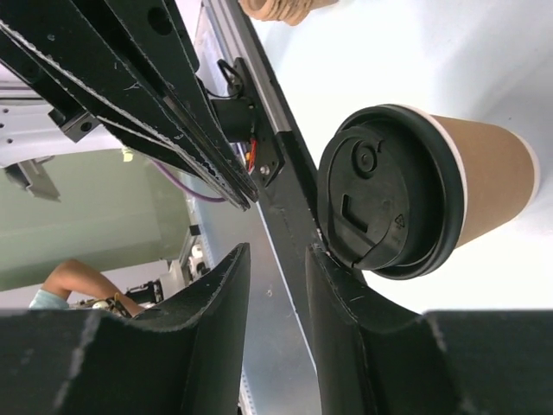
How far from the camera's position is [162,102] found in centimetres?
13.0

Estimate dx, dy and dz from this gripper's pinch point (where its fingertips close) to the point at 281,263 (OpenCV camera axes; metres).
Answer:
(0.003, 0.060, 0.340)

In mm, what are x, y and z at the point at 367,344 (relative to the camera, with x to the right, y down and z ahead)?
(12, 18, 46)

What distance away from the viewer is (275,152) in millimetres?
448

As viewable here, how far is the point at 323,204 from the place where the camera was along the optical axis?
19.6cm

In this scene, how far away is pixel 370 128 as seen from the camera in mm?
157

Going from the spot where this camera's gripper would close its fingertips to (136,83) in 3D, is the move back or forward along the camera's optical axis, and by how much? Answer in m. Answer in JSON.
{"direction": "back", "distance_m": 0.027}

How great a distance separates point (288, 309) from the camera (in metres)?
0.492

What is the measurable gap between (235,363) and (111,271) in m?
2.181

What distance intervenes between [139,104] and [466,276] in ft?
0.774

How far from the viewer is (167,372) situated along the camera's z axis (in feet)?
0.167

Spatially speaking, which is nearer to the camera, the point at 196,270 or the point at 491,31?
the point at 491,31

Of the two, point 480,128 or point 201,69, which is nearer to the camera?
point 480,128

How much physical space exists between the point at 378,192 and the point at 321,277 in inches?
2.81

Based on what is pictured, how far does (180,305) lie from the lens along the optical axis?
79 mm

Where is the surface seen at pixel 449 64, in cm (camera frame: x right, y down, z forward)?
(11.6, -10.0, 23.0)

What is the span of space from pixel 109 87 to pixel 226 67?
39.2 centimetres

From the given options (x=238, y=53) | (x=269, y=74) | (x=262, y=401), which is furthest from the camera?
(x=262, y=401)

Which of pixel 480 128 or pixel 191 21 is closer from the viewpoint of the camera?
pixel 480 128

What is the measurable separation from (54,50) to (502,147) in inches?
7.92

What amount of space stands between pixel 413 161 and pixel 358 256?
5.8cm

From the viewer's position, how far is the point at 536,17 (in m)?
0.184

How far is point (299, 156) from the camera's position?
430mm

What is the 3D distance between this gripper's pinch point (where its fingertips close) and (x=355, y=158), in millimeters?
60

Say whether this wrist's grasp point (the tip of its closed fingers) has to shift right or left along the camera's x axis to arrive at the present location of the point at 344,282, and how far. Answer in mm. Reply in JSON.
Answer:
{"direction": "right", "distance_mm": 19}

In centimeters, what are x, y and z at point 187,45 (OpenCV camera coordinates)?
(-4.2, -7.4, 15.1)

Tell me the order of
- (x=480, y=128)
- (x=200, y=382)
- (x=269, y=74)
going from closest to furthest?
(x=200, y=382)
(x=480, y=128)
(x=269, y=74)
